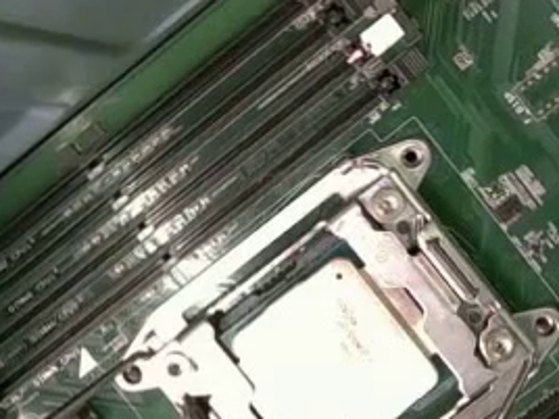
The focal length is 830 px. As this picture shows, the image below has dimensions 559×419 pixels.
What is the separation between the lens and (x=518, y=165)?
21.0cm

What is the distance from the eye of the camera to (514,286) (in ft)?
0.70

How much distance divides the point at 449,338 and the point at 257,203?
6.0 centimetres

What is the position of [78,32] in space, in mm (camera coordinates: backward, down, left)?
(-161, -35, 39)

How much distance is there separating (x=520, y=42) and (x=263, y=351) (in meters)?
0.10

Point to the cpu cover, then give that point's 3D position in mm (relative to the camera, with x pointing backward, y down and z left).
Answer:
(455, 294), at (-209, 21, -45)

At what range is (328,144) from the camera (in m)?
0.21

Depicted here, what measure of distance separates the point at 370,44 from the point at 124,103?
2.65 inches

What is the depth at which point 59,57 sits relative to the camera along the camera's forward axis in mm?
166

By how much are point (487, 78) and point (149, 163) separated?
90 millimetres

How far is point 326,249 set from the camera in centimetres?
21.3

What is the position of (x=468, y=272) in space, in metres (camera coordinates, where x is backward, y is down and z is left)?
(-0.208, 0.016, -0.048)

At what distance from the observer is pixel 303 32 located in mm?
206

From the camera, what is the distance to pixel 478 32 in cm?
20.6

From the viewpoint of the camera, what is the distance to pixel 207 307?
0.22 meters
